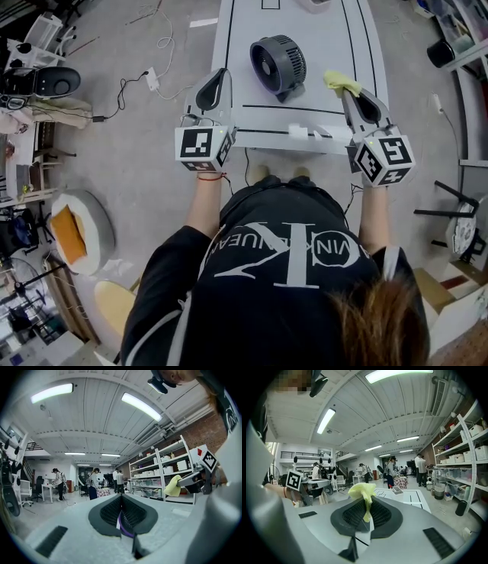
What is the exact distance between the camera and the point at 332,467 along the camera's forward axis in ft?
9.53

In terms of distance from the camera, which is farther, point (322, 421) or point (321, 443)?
point (321, 443)

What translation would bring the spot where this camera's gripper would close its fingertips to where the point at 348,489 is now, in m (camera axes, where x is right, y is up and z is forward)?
(-1.163, -1.272, 3.132)

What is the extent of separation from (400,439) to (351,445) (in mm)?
3217

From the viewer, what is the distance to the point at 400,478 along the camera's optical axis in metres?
1.87

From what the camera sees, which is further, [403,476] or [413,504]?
[403,476]

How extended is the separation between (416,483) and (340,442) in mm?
5394

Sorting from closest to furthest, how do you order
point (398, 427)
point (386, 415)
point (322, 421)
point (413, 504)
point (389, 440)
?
point (413, 504) < point (322, 421) < point (386, 415) < point (398, 427) < point (389, 440)

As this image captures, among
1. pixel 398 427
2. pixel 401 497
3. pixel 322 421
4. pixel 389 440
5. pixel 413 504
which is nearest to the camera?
pixel 413 504

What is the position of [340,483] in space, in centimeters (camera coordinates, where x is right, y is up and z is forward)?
(-157.1, -94.8, 309.5)

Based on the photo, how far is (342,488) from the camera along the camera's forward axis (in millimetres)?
3360

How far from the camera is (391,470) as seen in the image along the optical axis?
2.04 meters

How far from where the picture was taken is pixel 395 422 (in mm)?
1712

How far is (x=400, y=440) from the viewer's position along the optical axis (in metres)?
2.68

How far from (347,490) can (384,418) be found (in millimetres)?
3925

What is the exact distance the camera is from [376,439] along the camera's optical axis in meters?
3.31

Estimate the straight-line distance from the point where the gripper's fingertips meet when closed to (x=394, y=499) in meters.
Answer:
0.48

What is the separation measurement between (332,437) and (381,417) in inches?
104.78

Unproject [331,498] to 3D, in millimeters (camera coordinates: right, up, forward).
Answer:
(-1590, -1353, 2108)

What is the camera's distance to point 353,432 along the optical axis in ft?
8.11

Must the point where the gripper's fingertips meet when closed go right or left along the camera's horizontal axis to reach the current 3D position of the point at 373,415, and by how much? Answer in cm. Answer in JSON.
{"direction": "right", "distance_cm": 21.6}

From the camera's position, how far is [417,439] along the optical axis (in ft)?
8.11

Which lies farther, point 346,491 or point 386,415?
point 346,491

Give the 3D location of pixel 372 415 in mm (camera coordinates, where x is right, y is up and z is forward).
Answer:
(156, 1846, 1584)

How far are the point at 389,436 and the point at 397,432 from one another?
530 millimetres

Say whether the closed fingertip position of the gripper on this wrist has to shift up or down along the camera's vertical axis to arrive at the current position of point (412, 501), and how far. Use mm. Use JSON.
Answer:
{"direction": "down", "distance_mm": 223}

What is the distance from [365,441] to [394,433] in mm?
1774
